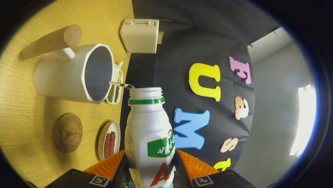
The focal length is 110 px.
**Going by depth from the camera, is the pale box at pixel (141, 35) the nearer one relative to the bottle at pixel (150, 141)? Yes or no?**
no

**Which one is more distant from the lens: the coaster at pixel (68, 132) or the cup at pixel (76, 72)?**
Depth comparison of the coaster at pixel (68, 132) and the cup at pixel (76, 72): the farther is the coaster.

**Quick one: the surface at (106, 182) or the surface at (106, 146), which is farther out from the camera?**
For the surface at (106, 146) versus the surface at (106, 182), the deeper object is the surface at (106, 146).

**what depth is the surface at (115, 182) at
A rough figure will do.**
The distance from the camera to the surface at (115, 182) comes out to 5 centimetres.

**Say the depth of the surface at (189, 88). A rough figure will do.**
Seen from the camera, the surface at (189, 88) lies at a depth of 88 centimetres.

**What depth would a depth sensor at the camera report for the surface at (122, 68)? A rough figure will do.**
By my estimate, the surface at (122, 68) is 67 centimetres from the camera.

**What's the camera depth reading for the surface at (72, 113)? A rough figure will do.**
Seen from the camera, the surface at (72, 113) lies at a depth of 18 centimetres.

